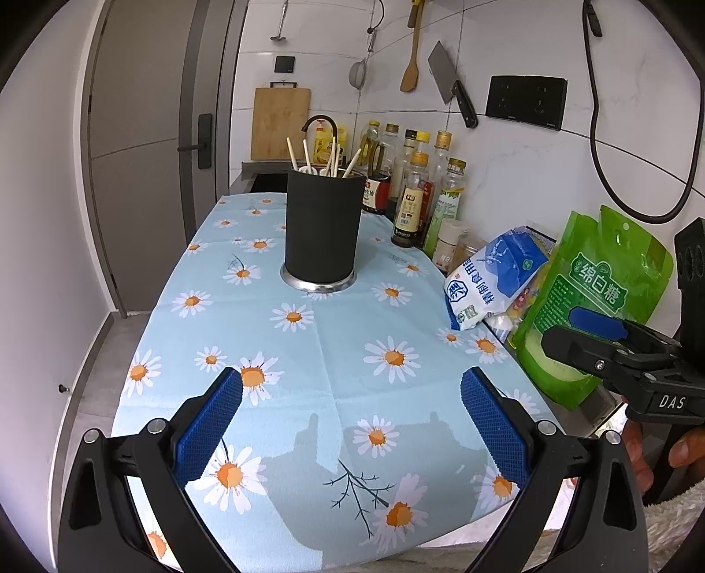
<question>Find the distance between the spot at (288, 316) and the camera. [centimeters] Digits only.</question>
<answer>33.7</answer>
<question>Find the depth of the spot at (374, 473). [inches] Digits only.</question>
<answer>7.4</answer>
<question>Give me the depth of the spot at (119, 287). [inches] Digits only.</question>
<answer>50.1</answer>
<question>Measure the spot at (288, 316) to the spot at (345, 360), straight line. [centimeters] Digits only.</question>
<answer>9.8</answer>
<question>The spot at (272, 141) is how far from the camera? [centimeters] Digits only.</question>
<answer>109.1</answer>
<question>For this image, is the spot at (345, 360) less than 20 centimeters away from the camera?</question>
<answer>no</answer>
